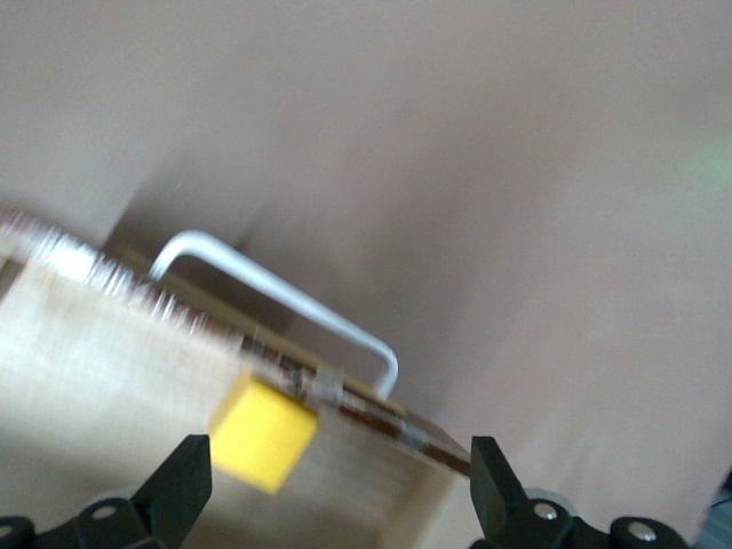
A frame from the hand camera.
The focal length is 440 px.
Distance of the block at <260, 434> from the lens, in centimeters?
26.9 centimeters
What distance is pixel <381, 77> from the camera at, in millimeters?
421 millimeters
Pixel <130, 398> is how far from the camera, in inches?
11.1 inches
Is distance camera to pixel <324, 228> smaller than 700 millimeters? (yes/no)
yes
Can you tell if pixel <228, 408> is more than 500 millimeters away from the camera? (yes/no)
no
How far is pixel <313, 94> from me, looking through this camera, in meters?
0.406 meters
